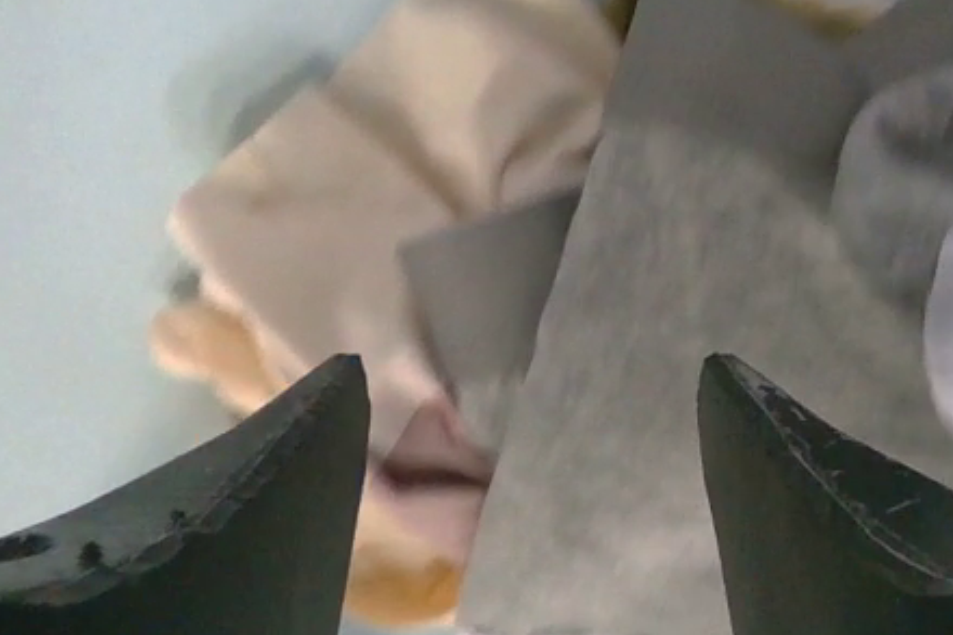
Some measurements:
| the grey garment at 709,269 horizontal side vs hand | right |
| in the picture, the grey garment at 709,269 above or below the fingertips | above |
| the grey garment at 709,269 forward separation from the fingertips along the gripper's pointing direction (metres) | 0.032 |
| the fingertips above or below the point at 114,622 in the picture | above |
